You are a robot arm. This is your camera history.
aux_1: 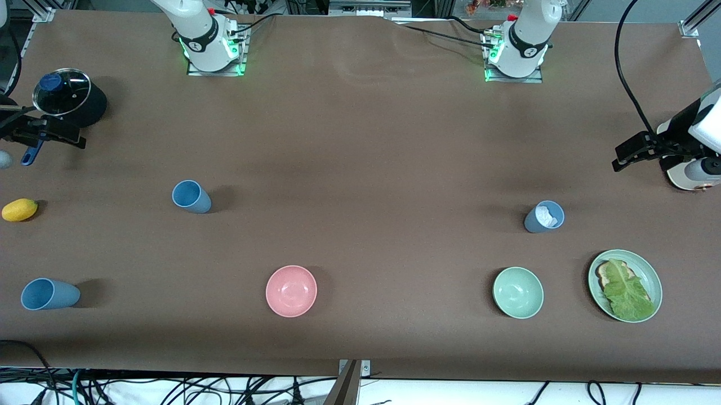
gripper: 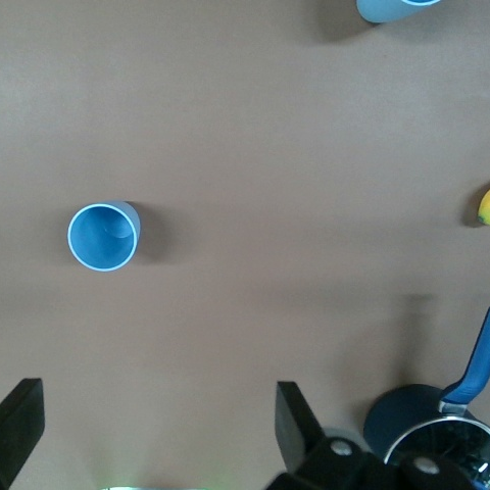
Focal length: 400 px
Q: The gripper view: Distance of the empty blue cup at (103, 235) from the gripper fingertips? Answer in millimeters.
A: 393
